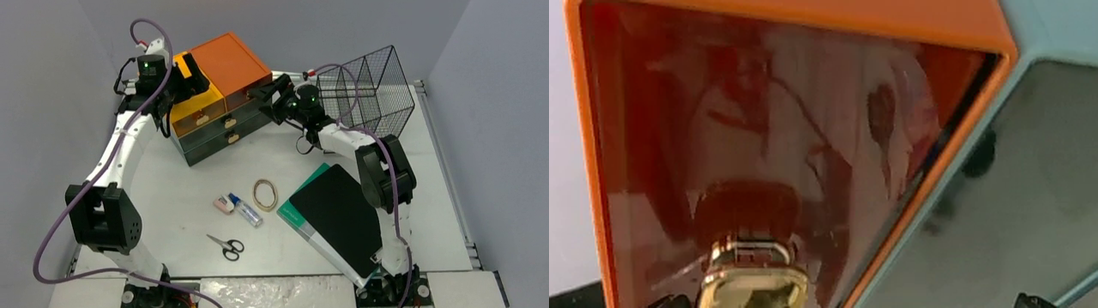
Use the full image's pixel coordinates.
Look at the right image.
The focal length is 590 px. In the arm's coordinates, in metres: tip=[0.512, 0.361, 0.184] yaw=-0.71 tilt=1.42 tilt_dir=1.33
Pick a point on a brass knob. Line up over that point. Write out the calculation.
Brass knob: pixel (752, 292)
Going straight down, the gripper lands at: (850, 303)
Error right in the image ≈ -0.004 m
Error up in the image ≈ 0.003 m
Image right, in the arm's axes = (cos(yaw), sin(yaw)) = (cos(-0.71), sin(-0.71)) = (0.758, -0.652)
Image up, in the arm's axes = (-sin(yaw), cos(yaw)) = (0.652, 0.758)
Move = error right * image right + error up * image up = -0.004 * (0.758, -0.652) + 0.003 * (0.652, 0.758) = (-0.001, 0.005) m
Target = tip + move = (0.512, 0.361) + (-0.001, 0.005) = (0.511, 0.366) m
Length of the move = sqrt((-0.001)^2 + 0.005^2) = 0.005 m
Lined up already (within 0.02 m)? 0.005 < 0.02, so yes
